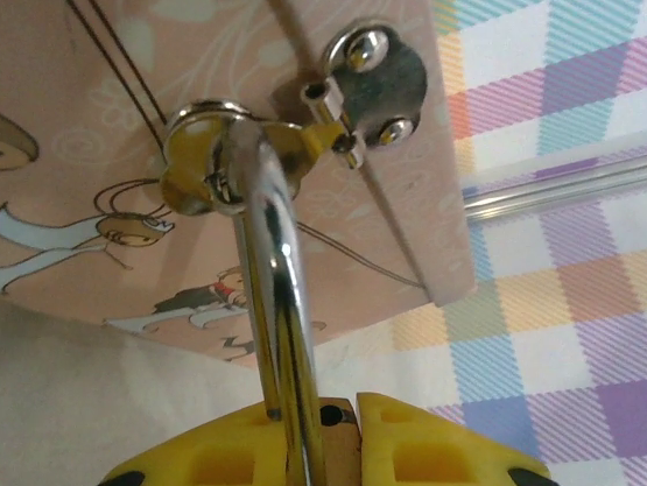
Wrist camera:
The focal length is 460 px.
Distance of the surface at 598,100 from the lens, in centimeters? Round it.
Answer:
58 cm.
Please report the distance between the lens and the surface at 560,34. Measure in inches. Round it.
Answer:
19 in.
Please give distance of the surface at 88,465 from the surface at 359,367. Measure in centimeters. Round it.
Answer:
34 cm.
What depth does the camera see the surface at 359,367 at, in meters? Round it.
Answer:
0.45 m.
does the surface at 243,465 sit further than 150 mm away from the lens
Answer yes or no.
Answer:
No.
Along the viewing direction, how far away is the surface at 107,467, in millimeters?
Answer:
135 mm.
